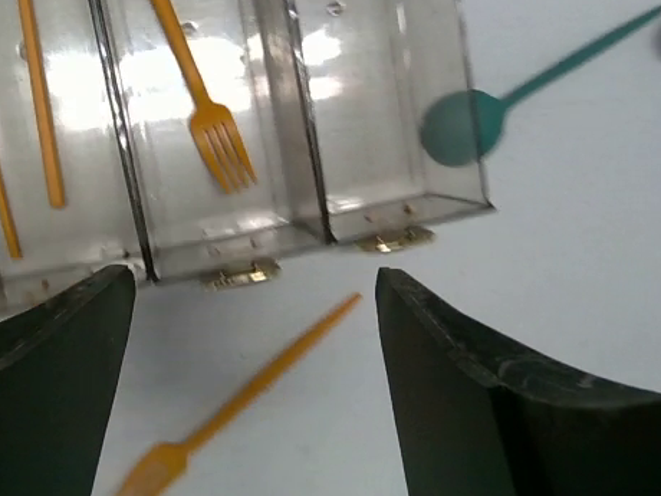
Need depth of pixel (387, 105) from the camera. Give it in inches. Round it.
Looks like 12 in.
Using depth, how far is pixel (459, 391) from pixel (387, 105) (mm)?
About 248 mm apart.
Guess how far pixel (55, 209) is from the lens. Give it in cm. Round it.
That's 27 cm.
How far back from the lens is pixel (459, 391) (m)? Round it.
I'd say 0.09 m.
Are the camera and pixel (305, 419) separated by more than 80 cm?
no
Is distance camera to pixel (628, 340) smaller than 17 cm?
no
